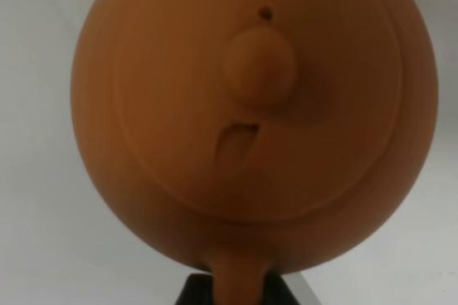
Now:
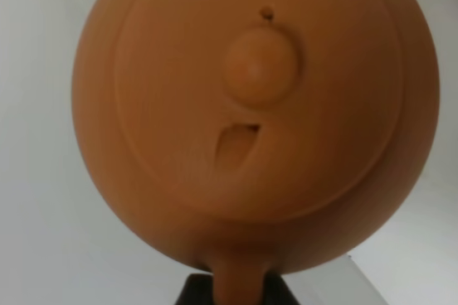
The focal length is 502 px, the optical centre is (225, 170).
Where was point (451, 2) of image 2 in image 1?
out of view
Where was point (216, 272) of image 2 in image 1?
on the gripper
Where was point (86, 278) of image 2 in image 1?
out of view
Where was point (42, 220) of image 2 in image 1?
out of view
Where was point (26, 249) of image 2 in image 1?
out of view
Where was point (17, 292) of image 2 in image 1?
out of view
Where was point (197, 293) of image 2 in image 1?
on the gripper
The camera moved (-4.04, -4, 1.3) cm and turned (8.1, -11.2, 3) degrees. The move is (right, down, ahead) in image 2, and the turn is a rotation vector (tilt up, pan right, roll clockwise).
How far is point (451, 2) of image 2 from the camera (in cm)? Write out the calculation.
Same point in image 1: out of view, so can't triangulate
Estimated depth ≈ 18.9 cm
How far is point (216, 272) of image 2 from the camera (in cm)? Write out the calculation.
Same point in image 1: it moves with the camera, so can't triangulate
Estimated depth ≈ 10.4 cm
